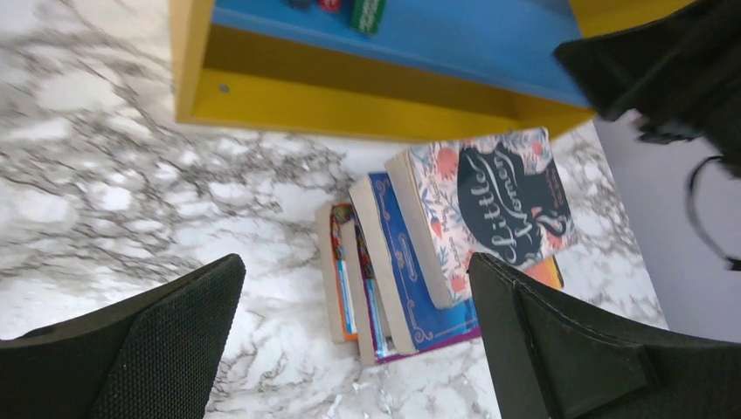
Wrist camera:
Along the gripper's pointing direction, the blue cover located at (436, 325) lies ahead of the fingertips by 4.3 cm.
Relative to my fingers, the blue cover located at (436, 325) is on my right.
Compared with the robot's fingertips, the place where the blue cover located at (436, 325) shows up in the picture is lower.
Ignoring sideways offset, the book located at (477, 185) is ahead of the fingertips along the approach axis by 15.0 cm.
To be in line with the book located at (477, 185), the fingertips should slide 9.9 cm right.
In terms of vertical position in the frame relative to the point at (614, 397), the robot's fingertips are further up.
